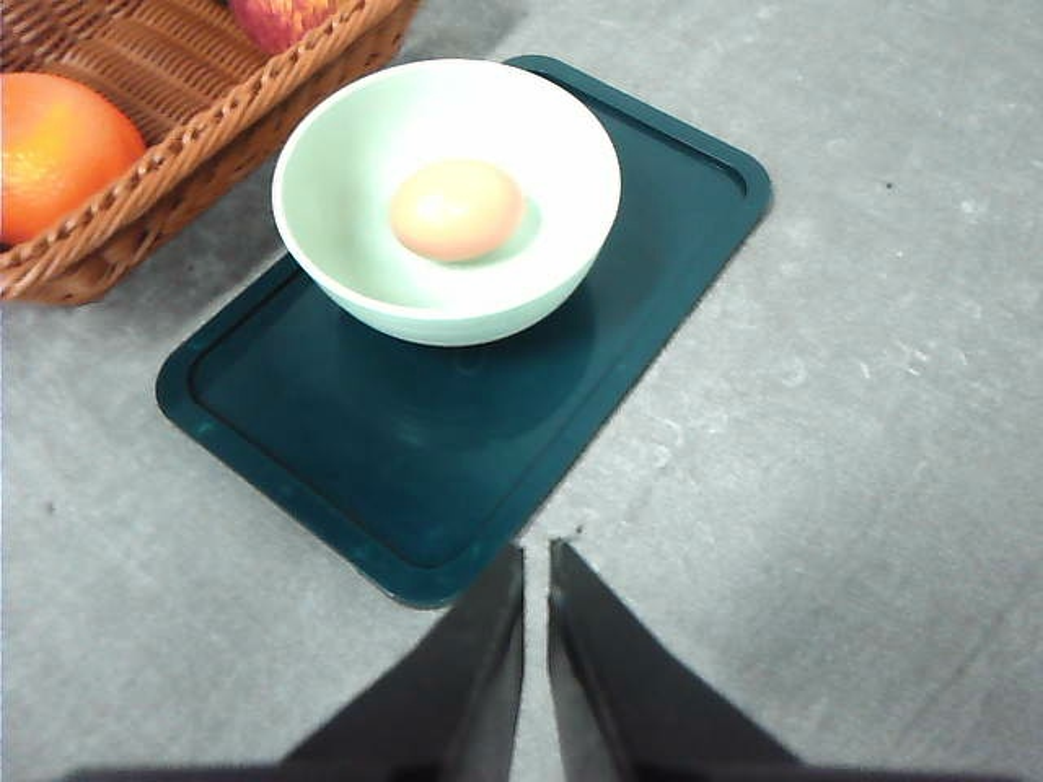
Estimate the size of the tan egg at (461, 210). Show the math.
True size: about 5.7 cm
Opposite edges: (390, 210), (522, 210)
Size in pixels = 522 - 390 = 132 px
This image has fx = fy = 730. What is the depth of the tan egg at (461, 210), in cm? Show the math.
Depth = focal length * true size / size in pixels = 730 * 5.7 / 132 = 31.5 cm
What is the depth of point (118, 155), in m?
0.31
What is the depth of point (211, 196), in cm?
34.6
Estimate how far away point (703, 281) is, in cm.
33.4
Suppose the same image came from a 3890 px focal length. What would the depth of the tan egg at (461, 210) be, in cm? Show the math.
Depth = focal length * true size / size in pixels = 3890 * 5.7 / 132 = 168.0 cm
